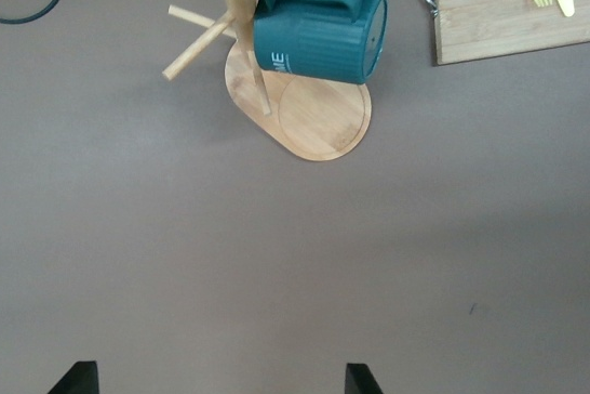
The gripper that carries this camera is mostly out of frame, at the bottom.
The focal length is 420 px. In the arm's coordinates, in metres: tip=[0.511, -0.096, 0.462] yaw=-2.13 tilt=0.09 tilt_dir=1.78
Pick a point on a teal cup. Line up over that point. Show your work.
Teal cup: at (320, 25)
Spot straight below the gripper: (261, 223)
Error right in the image ≈ 0.059 m
Error up in the image ≈ 0.195 m
Image right, in the arm's axes = (cos(yaw), sin(yaw)) = (cos(-2.13), sin(-2.13)) = (-0.531, -0.848)
Image up, in the arm's axes = (-sin(yaw), cos(yaw)) = (0.848, -0.531)
Move = error right × image right + error up × image up = 0.059 × (-0.531, -0.848) + 0.195 × (0.848, -0.531) = (0.134, -0.154) m
New position = tip + move = (0.511, -0.096) + (0.134, -0.154) = (0.645, -0.250) m
Length of the move = √(0.134² + (-0.154)²) = 0.204 m
Already lined up (within 0.02 m)? 0.204 ≥ 0.02, so no
